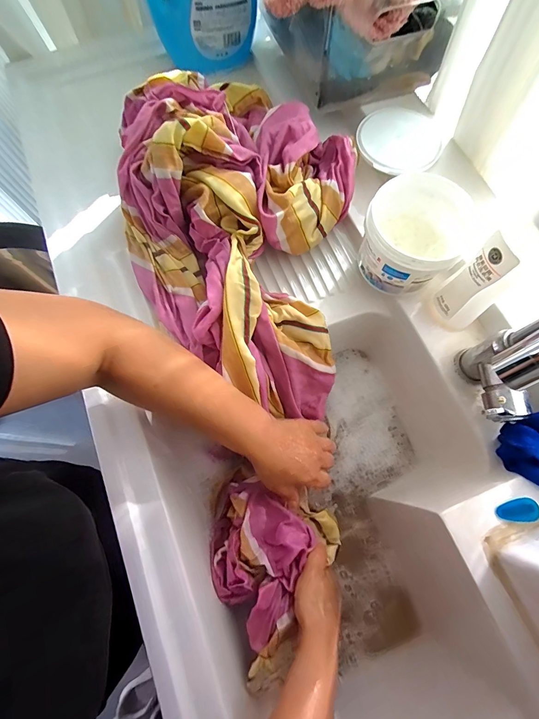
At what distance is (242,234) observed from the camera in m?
0.408

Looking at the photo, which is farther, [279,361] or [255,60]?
[255,60]

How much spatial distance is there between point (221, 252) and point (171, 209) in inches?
3.08

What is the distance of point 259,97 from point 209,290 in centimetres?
32.0

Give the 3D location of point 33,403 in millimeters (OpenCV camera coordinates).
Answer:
(-193, 36, 275)

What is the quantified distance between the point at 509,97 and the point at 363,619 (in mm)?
703

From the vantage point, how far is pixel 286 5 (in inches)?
15.69

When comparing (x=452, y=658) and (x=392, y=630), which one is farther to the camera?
(x=392, y=630)

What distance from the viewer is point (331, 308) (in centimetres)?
48.4

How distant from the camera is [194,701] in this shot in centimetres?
35.5

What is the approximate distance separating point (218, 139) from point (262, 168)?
5.9 cm

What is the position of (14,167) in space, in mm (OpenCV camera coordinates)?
(-550, -415, 727)

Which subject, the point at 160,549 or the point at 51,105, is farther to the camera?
the point at 51,105

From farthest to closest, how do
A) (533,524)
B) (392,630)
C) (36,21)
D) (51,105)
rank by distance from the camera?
(51,105) → (36,21) → (392,630) → (533,524)

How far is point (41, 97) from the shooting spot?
669 mm

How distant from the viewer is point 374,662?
0.451 metres

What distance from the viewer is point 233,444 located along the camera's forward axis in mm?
364

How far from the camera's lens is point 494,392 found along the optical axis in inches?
14.77

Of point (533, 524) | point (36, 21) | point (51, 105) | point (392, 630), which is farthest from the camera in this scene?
point (51, 105)

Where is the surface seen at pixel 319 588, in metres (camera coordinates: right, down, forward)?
(0.056, 0.258, 0.379)

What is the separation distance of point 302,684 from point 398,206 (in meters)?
0.540

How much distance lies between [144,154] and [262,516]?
46.5 cm

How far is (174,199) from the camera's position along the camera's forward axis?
393mm
